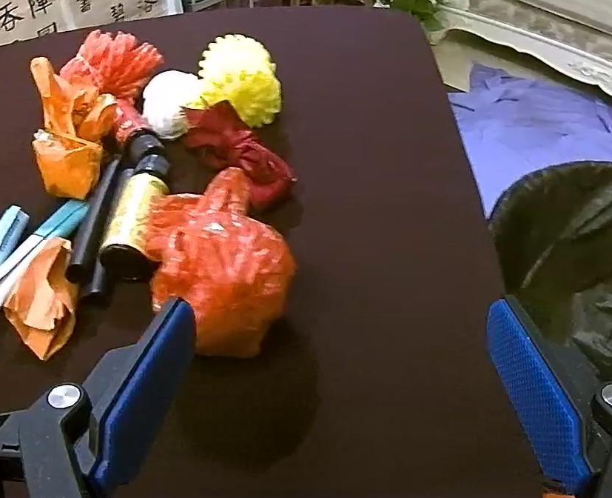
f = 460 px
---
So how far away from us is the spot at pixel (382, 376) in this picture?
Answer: Maybe 16.3 centimeters.
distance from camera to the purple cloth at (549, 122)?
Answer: It's 127.6 centimeters away.
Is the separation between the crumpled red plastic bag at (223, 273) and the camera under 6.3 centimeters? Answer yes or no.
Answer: no
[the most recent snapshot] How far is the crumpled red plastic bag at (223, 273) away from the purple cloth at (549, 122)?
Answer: They're about 144.5 centimeters apart.
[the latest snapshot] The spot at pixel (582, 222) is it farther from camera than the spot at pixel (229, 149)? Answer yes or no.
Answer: yes
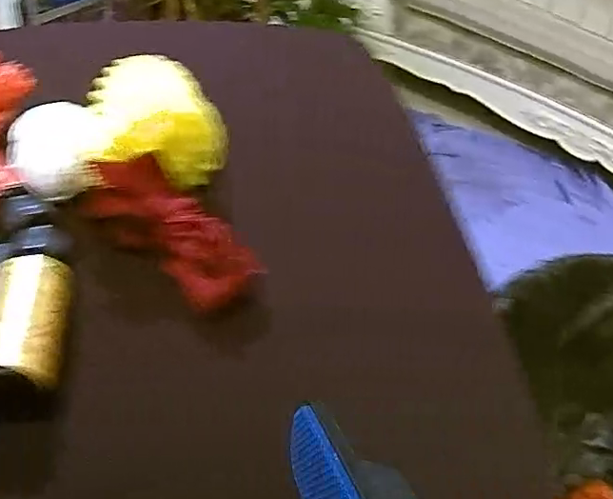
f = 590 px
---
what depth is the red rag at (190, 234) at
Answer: 19.0 centimeters.
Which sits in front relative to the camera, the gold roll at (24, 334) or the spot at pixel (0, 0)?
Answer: The gold roll at (24, 334) is nearer the lens.
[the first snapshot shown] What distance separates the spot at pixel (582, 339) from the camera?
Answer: Its depth is about 38.3 centimeters.
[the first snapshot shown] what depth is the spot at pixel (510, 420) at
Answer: Around 14.4 centimeters.
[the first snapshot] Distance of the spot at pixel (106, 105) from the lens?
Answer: I'd say 24.4 centimeters.
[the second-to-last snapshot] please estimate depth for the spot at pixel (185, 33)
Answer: 39.4 centimeters from the camera.
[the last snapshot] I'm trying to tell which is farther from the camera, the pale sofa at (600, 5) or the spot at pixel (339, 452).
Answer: My answer is the pale sofa at (600, 5).
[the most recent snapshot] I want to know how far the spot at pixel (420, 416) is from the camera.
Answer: I'd estimate 17.6 centimeters.
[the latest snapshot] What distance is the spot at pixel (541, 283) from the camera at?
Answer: Its depth is about 34.1 centimeters.
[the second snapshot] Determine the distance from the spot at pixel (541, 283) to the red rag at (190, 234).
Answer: I'd say 23.9 centimeters.
